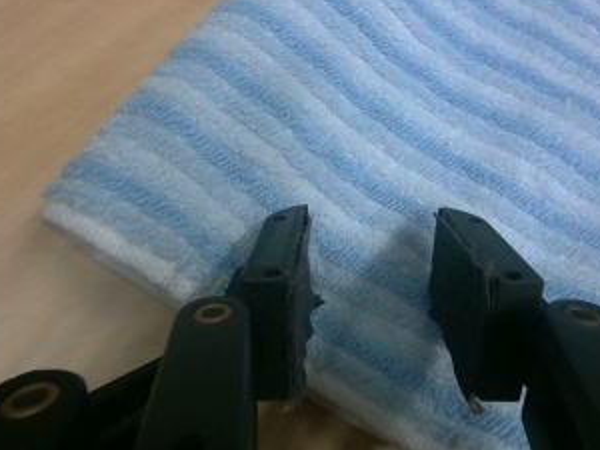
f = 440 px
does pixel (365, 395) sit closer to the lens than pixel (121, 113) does yes
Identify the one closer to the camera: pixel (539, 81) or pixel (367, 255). Closer: pixel (367, 255)
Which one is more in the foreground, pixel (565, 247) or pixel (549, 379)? pixel (549, 379)
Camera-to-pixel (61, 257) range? About 11.6 centimeters from the camera.
